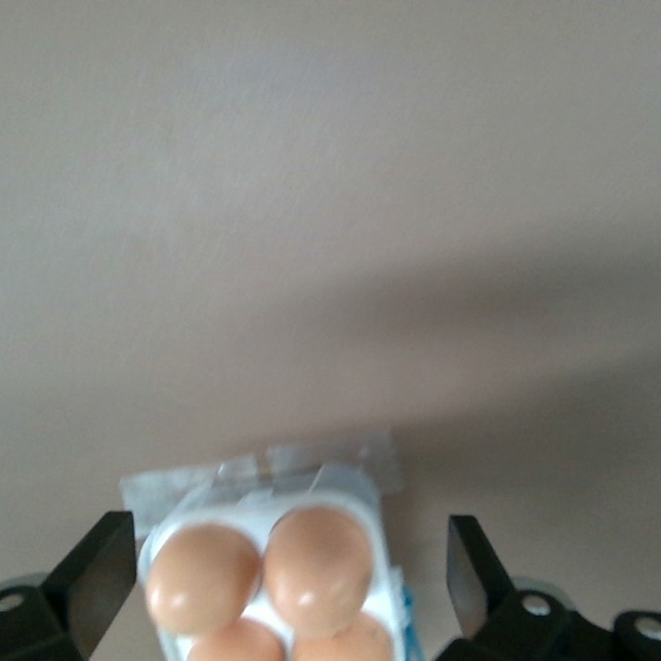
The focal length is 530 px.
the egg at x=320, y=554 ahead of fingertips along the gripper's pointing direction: 0.023m.
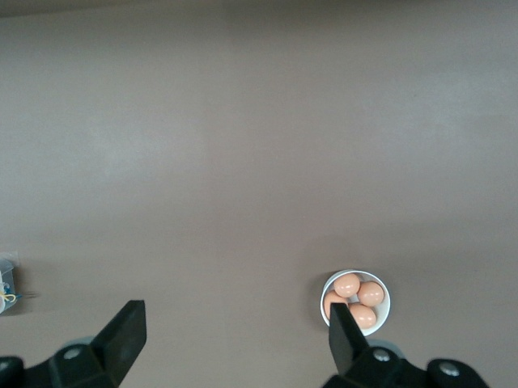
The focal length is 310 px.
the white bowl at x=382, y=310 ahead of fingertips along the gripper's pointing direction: 0.341m.
